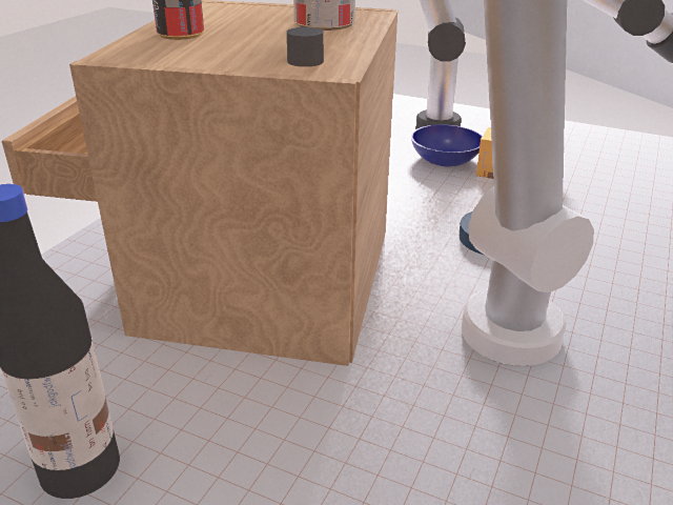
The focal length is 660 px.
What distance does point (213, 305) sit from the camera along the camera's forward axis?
0.77 meters

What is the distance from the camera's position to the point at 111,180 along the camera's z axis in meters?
0.71

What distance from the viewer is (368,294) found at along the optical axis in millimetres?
885

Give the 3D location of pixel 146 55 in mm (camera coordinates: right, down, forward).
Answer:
(-195, -202, 677)

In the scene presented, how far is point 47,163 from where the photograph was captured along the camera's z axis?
0.74 metres

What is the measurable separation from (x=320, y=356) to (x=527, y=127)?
34.8 centimetres

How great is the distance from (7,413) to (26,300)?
26.1 cm

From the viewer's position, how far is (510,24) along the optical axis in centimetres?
57.3

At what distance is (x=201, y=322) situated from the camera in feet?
2.58

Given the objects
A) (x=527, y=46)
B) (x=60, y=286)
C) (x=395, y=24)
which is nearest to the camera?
(x=60, y=286)

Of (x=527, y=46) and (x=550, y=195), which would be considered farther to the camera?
(x=550, y=195)

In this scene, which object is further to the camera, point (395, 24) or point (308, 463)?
point (395, 24)

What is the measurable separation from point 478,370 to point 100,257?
572 mm

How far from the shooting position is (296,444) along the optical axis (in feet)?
2.22

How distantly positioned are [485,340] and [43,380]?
47.9 cm

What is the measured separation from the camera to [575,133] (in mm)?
1418

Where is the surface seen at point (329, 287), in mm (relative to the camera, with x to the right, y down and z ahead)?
(-8, 39, 725)

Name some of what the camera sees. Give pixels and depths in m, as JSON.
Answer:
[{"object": "cylinder", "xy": [305, 46], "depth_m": 0.636}, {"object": "bowl", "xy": [446, 142], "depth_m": 1.326}, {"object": "bottle", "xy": [51, 364], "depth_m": 0.538}]
